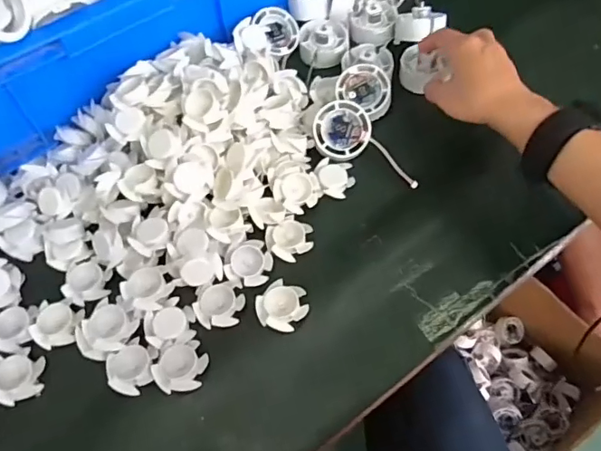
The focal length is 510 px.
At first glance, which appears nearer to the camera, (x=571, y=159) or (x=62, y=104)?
(x=571, y=159)

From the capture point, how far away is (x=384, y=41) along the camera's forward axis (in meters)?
0.57

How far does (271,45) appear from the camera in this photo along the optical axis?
0.55 metres

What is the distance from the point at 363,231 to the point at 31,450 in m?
0.33

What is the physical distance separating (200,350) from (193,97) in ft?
0.70

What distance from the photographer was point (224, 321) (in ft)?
1.35

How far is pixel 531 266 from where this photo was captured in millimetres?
429

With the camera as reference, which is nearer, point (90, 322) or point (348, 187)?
point (90, 322)

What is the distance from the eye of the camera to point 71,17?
440 mm

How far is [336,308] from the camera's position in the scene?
0.43 m

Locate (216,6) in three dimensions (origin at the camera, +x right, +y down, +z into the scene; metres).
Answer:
(-0.088, -0.230, 0.537)

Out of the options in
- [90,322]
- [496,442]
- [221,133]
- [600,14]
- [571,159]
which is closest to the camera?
[571,159]

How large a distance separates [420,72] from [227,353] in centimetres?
34.7

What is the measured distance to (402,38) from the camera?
0.57 meters

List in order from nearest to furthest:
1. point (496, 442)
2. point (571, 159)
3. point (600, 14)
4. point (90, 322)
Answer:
point (571, 159), point (90, 322), point (496, 442), point (600, 14)

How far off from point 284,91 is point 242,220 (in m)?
0.14

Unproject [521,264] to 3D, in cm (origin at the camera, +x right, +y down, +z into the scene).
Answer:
(18.9, 3.4, 43.5)

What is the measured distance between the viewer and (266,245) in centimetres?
44.7

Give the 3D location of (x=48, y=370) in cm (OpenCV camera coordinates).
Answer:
(-19.9, 11.5, 40.2)

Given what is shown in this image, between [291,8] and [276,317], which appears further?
[291,8]

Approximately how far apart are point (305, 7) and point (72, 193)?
0.32m

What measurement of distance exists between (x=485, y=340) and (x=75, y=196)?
82.1 cm

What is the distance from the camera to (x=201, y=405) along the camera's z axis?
1.261ft
